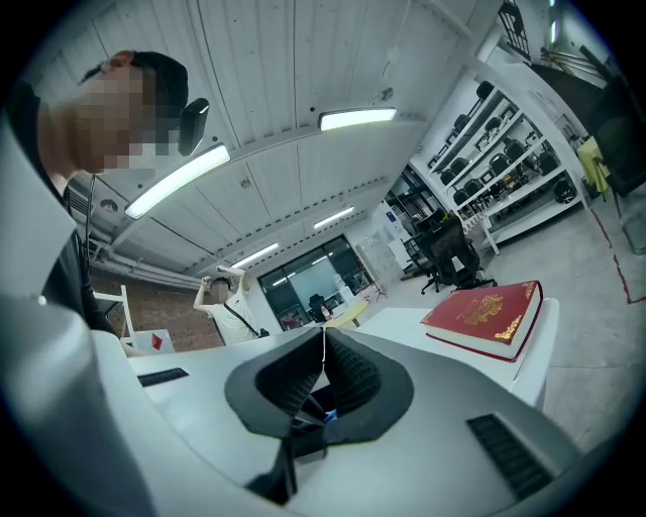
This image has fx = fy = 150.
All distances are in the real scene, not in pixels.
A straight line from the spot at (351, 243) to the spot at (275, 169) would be three hundred fifty centimetres long.
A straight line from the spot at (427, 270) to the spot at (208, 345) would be four hundred sixty-three centimetres long.
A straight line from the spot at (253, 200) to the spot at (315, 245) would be two hundred seventy-two centimetres long.
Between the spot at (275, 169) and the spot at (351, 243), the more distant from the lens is the spot at (351, 243).
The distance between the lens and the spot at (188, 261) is two hundred sixty-nine centimetres.
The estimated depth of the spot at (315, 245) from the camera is four hundred ninety-one centimetres.
